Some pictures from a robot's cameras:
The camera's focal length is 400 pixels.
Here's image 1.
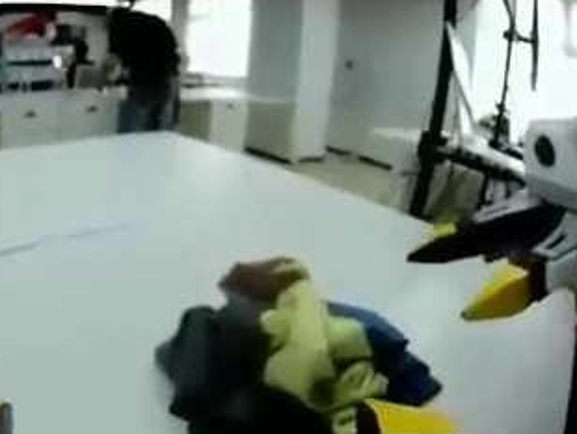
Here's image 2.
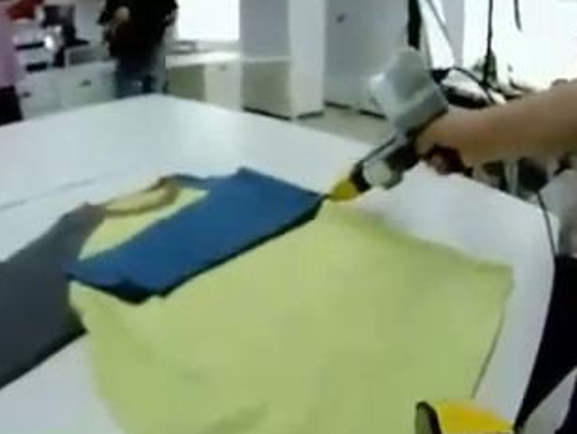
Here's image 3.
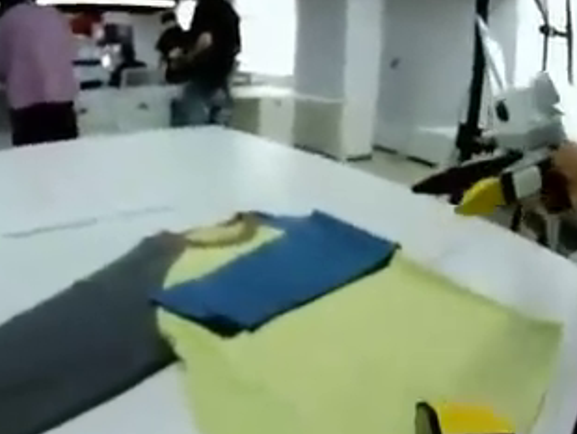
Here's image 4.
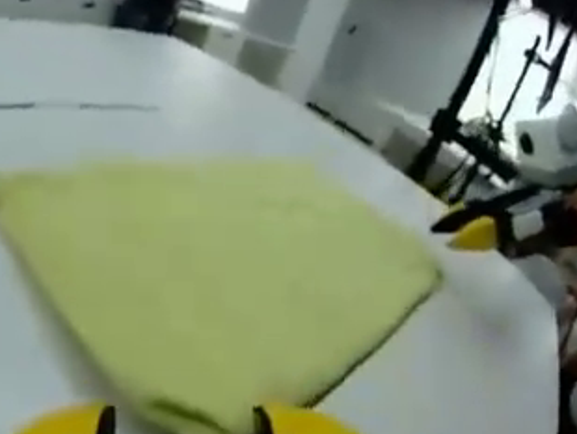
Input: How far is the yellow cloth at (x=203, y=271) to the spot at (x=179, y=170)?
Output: 0.13 m
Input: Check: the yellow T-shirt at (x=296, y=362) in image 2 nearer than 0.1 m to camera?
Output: nope
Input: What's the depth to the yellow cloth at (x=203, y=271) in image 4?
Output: 0.22 m
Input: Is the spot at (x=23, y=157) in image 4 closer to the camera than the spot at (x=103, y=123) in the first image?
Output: yep
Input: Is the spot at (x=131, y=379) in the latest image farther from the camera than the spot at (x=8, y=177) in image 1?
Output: nope
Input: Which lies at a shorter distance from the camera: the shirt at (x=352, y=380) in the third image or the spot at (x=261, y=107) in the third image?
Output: the shirt at (x=352, y=380) in the third image
